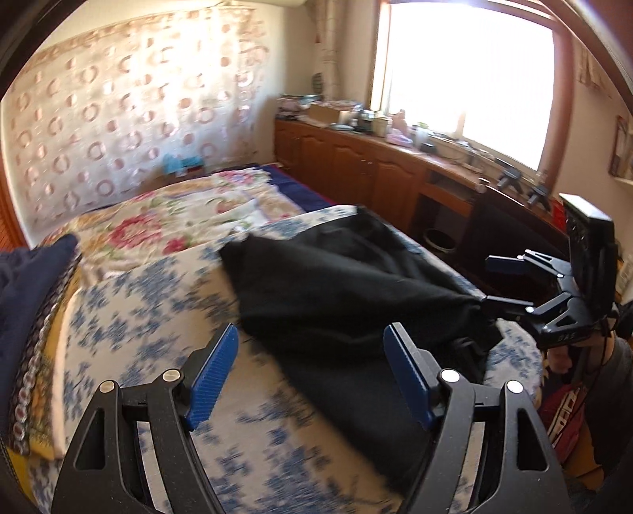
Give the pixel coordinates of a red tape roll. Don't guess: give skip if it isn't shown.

skip

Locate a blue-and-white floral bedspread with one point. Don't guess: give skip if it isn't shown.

<150, 308>

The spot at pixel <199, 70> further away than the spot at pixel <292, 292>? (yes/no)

Yes.

